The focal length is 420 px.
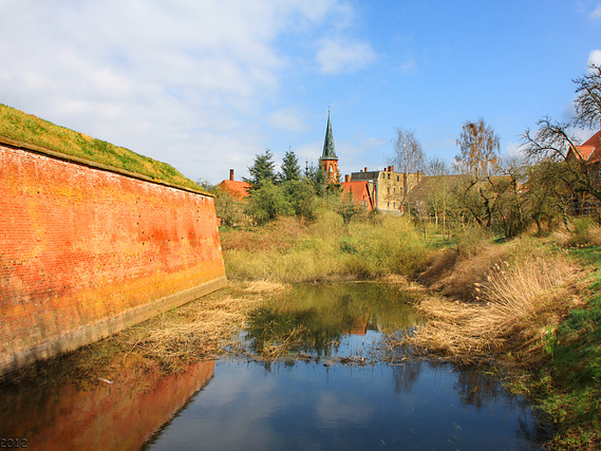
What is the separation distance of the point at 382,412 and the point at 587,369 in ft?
11.2

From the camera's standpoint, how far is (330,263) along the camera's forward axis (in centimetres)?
2507

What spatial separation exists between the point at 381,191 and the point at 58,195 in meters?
64.0

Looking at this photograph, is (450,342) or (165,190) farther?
(165,190)

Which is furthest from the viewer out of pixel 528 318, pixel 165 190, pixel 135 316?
pixel 165 190

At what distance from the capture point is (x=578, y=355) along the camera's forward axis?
7346 millimetres

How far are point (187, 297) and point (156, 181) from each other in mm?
4723

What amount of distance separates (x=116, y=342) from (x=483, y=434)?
8.48 m

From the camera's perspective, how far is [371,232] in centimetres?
2589

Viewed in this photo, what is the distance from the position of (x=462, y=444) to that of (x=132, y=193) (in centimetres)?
1166

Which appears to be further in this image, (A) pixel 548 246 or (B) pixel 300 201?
(B) pixel 300 201

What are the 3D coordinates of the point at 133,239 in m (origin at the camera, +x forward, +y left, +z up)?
(13.26, 5.21, -0.43)

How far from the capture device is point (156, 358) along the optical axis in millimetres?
10009

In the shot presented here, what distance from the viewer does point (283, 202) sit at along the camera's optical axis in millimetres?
34742

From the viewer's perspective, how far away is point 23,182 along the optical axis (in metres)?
9.00

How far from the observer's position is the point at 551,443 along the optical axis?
5.93 meters

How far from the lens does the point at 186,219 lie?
1807cm

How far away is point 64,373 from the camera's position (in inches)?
334

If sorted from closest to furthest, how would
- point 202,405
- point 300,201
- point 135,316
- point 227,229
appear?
point 202,405 < point 135,316 < point 227,229 < point 300,201

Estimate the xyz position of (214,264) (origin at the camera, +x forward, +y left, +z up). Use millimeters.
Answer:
(20811, 4198, -1920)

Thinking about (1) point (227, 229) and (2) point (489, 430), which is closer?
(2) point (489, 430)

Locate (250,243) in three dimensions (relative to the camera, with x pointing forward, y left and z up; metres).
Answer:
(27.02, 3.16, -1.15)

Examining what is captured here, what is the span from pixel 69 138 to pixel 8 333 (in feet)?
19.9
